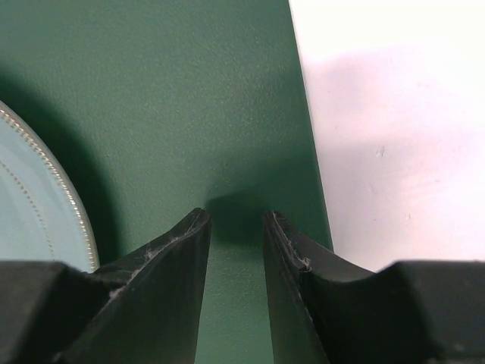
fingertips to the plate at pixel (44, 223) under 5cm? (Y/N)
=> N
